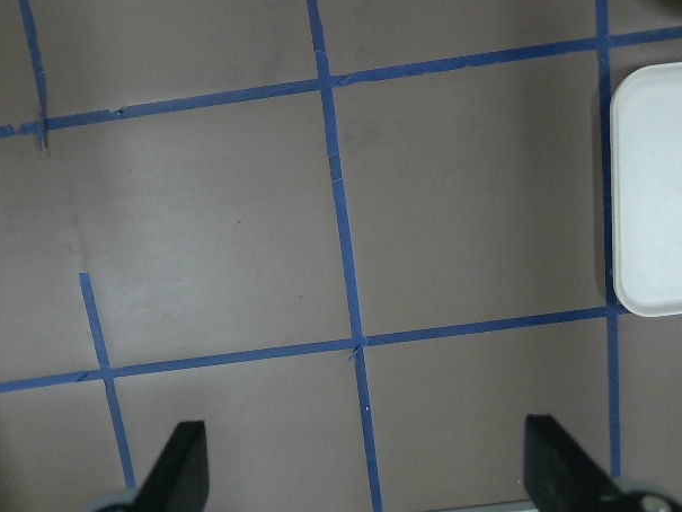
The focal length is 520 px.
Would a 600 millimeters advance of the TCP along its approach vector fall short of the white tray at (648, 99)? No.
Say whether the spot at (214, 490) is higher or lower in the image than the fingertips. Lower.
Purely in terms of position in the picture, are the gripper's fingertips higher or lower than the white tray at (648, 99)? Lower.
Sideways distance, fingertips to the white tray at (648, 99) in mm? Right 269 millimeters.
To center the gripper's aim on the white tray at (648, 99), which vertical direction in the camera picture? Up.
